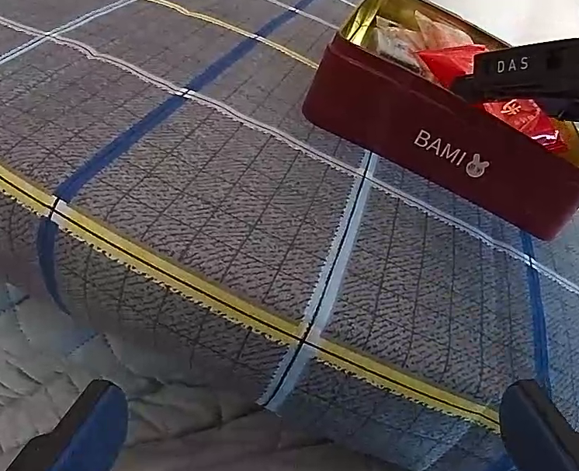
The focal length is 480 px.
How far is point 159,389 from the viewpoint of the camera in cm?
32.4

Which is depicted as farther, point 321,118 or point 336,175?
point 321,118

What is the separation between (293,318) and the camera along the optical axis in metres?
0.167

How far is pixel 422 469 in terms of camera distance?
7.10 inches

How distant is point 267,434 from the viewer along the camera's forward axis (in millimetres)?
241

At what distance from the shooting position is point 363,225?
0.702 feet

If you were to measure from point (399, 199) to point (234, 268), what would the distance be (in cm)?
10.7

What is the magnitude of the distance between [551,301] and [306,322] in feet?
0.472

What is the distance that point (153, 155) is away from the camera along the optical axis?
20.0 centimetres

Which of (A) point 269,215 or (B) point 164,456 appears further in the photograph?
(B) point 164,456

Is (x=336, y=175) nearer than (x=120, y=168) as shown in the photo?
No

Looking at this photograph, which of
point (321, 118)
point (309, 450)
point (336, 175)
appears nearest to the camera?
point (309, 450)

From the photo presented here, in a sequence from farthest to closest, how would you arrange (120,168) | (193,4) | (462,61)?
(193,4), (462,61), (120,168)

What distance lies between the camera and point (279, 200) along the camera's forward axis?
0.682 ft

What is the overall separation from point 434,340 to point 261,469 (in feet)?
0.369

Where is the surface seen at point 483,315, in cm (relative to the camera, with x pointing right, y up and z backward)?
(8.6, -3.5, -19.8)

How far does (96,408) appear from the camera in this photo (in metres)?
0.091

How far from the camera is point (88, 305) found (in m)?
0.174

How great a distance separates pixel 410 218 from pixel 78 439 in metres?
0.188

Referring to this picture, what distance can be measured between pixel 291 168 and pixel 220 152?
0.115 feet

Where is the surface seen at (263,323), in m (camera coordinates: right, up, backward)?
(-0.009, -0.031, -0.166)

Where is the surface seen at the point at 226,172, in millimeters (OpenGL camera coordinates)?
(-28, 27, -208)

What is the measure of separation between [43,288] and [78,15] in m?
0.204
